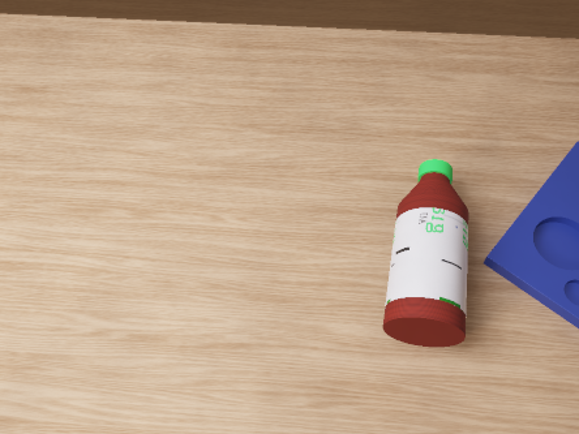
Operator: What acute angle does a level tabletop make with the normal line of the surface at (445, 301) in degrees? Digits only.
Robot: 69
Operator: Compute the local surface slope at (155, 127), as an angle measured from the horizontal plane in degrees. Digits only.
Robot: 0
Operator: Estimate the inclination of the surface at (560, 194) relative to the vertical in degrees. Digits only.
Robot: 90
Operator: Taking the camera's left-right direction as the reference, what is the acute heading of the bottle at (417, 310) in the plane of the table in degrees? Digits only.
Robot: 77
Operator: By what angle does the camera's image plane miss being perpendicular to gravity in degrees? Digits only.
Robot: 32
